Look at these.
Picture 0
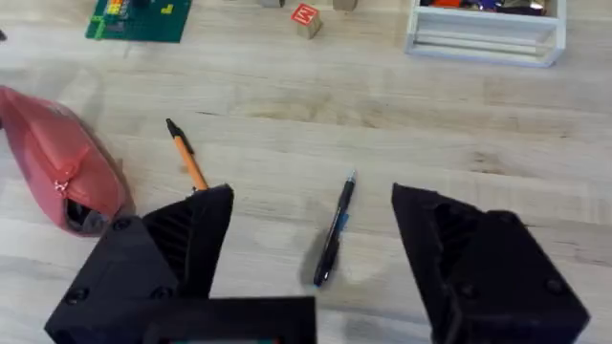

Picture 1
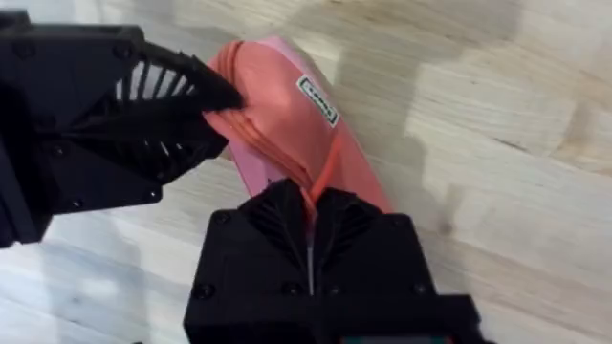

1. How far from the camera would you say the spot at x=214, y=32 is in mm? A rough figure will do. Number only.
269
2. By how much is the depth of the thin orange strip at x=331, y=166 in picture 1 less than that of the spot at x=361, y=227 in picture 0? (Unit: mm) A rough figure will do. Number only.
215
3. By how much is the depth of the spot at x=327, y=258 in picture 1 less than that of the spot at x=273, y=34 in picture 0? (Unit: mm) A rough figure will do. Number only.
367
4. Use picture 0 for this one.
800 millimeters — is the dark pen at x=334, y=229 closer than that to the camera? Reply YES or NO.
YES
